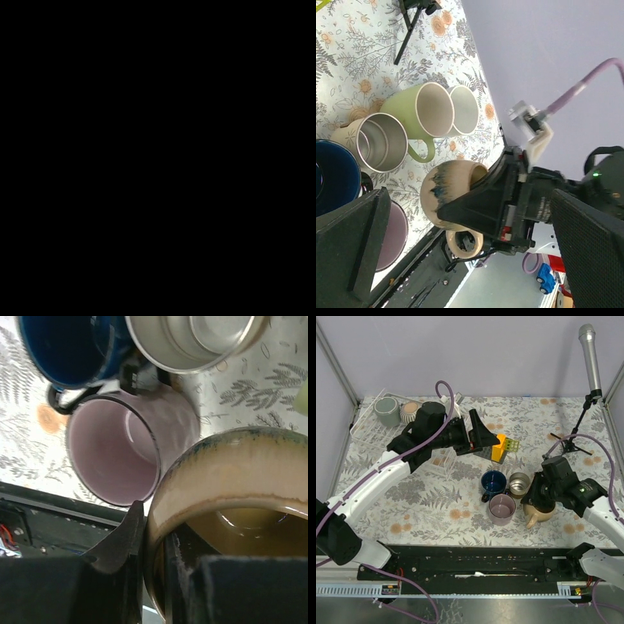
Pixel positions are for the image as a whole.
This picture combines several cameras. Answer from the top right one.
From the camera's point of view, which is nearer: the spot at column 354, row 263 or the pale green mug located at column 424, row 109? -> The spot at column 354, row 263 is nearer.
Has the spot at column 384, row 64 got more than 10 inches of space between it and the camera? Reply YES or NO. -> YES
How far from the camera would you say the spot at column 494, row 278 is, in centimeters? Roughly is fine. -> About 69 centimeters from the camera.
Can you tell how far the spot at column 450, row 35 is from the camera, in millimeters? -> Somewhere near 605 millimeters.
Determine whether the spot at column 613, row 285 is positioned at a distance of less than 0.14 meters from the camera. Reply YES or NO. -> YES
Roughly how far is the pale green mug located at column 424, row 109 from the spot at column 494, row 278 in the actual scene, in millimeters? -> Looks like 478 millimeters.
